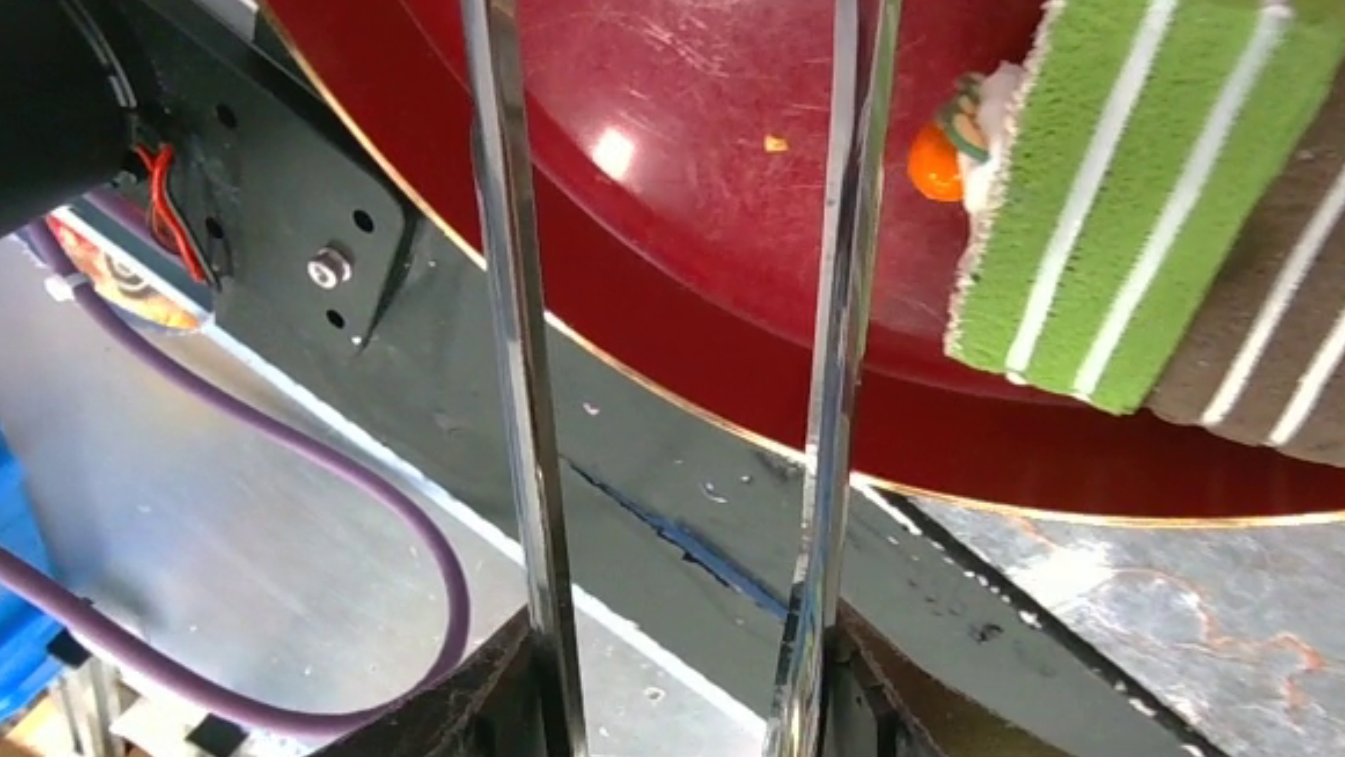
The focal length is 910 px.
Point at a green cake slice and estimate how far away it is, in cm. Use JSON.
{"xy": [1179, 63], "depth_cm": 11.5}
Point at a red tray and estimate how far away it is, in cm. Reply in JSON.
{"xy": [674, 63], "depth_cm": 17.1}
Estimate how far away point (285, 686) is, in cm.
51.2
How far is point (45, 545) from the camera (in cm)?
51.7
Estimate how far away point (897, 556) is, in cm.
24.4
